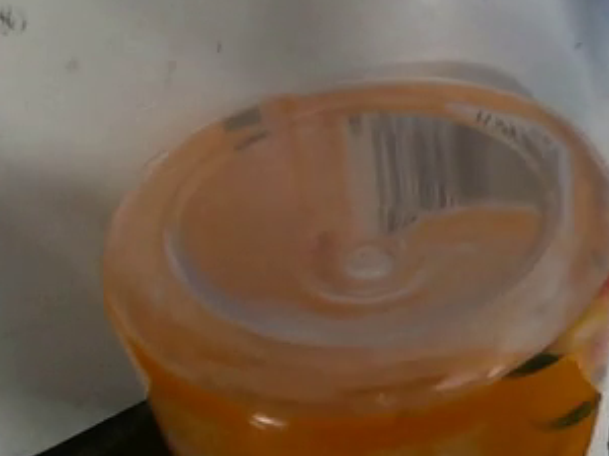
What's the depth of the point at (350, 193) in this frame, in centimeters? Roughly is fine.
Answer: 12
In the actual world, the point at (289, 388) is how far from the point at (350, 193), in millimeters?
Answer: 33
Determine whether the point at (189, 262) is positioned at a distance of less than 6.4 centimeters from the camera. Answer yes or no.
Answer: no
